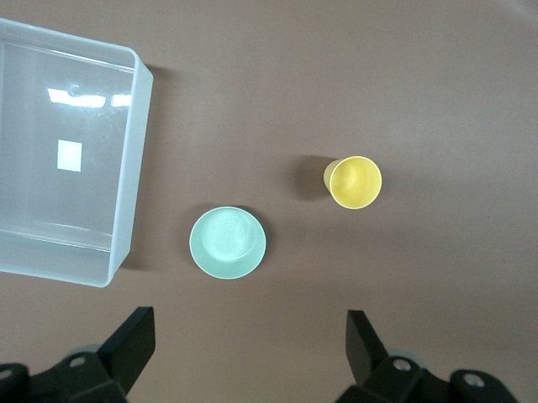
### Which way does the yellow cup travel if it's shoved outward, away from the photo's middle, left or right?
right

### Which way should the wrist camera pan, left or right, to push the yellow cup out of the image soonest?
left

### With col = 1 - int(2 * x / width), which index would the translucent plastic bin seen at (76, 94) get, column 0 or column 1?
column 1

